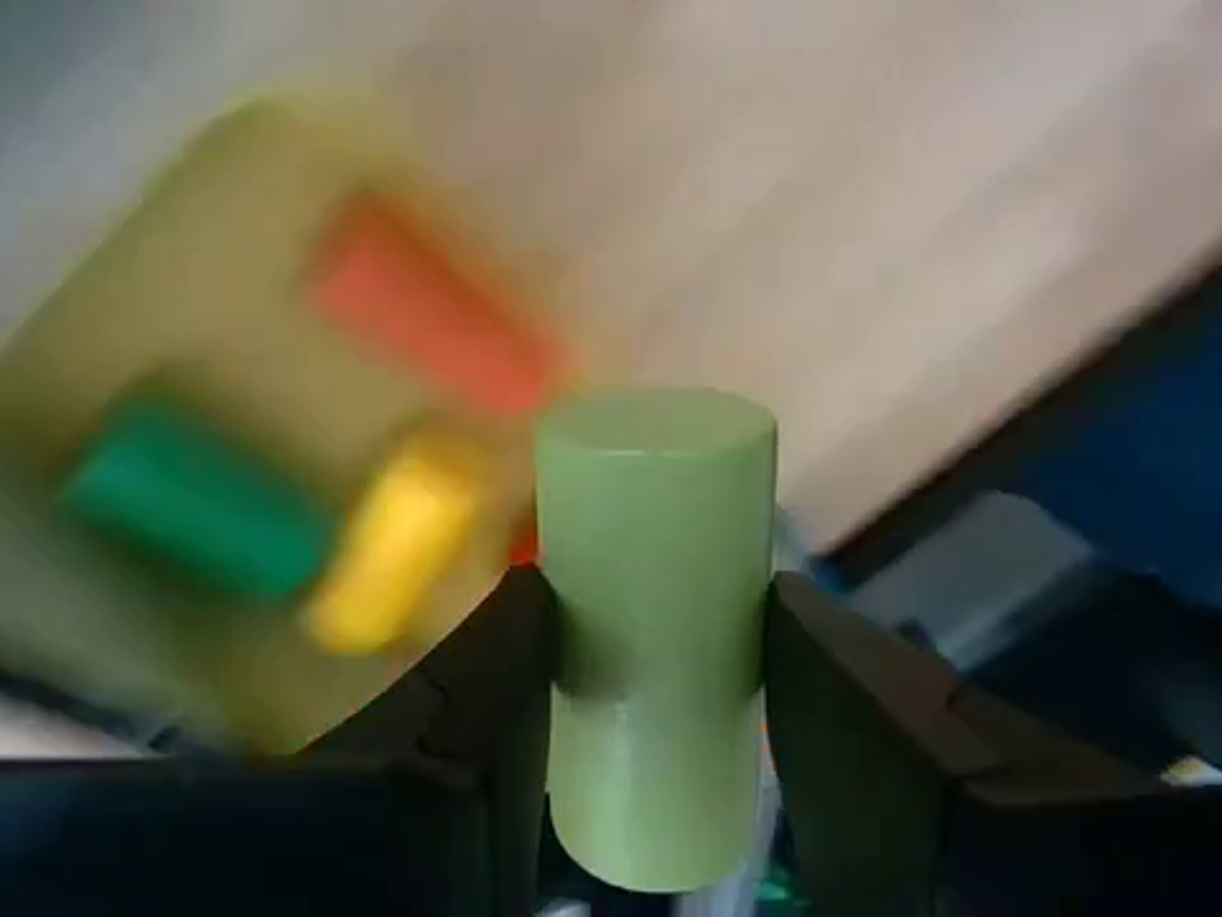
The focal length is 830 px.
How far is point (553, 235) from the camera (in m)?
0.22
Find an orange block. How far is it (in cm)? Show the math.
Location: (388, 289)
Edge pixels: (401, 361), (468, 277)
Apparent size = √((468 − 401)² + (361 − 277)²) = 107 px
True size ≈ 2.5 cm
Distance = focal length × true size / apparent size = 830 × 2.5 / 107 = 19.4 cm
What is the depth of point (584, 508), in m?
0.09
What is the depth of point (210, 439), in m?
0.21
